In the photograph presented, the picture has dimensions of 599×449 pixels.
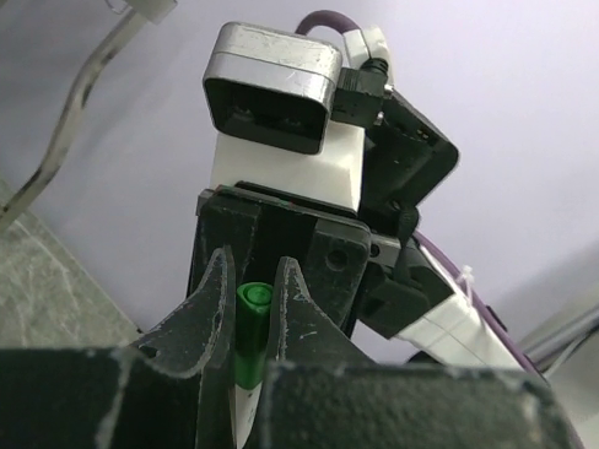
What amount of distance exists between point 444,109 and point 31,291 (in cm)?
58.8

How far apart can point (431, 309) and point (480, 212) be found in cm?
41.9

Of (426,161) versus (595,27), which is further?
(595,27)

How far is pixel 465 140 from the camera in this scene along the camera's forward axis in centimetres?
67.4

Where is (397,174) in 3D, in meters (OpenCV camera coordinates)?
(0.048, -0.025, 0.241)

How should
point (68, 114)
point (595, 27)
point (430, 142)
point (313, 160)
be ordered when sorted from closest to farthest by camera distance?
point (313, 160) < point (430, 142) < point (68, 114) < point (595, 27)

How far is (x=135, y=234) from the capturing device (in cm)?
72.1

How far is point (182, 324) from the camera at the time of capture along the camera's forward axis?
0.090 metres

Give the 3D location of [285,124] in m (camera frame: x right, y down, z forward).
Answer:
(-0.005, -0.034, 0.160)

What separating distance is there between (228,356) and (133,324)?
67.8cm

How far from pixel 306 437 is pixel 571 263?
781 millimetres

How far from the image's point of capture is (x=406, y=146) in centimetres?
23.4

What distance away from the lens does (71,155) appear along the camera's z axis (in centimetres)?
69.9

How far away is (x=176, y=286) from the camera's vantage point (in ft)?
2.417

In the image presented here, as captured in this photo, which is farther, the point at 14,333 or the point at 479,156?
the point at 479,156

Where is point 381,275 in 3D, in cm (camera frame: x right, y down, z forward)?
(4.6, 2.9, 27.7)

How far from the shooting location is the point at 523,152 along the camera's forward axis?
0.672m

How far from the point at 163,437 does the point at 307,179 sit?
5.56 inches

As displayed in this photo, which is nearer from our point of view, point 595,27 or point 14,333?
point 14,333

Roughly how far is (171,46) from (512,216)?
0.539 m

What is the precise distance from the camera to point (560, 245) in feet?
2.294

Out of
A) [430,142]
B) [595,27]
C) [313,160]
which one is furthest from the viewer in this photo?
[595,27]

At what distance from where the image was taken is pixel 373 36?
16.5cm
